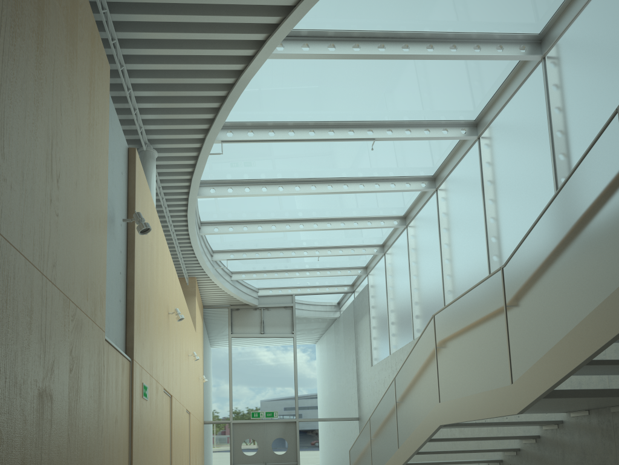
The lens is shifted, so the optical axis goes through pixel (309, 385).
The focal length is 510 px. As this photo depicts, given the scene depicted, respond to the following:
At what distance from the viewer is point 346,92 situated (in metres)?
6.94

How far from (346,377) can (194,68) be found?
1120cm

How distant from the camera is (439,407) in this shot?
5670mm

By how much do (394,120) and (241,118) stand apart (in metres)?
2.29

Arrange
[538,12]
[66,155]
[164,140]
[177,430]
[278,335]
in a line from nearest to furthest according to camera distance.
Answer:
[66,155] < [538,12] < [164,140] < [177,430] < [278,335]

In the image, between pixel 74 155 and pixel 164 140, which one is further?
pixel 164 140

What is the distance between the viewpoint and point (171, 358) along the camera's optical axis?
755 centimetres

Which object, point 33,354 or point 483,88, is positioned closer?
point 33,354

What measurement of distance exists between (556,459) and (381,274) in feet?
27.1

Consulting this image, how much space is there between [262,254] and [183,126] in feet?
19.9

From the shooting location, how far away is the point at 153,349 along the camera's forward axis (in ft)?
19.2

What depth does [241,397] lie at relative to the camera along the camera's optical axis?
609 inches

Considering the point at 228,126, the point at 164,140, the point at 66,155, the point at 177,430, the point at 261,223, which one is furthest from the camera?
the point at 261,223

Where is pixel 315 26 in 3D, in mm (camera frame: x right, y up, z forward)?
(71, 4025, 5759)

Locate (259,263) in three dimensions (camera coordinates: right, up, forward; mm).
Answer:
(-1322, 3249, 13610)

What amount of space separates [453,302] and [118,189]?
11.0ft

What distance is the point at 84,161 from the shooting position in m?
3.19

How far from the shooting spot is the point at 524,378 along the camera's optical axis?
3996mm

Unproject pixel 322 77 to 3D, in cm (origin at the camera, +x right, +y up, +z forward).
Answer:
(17, 397, 661)

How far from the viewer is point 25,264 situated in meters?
2.25

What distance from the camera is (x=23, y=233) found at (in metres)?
2.24

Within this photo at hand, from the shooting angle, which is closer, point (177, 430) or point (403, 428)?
point (403, 428)

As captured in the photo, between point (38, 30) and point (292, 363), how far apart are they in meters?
13.4
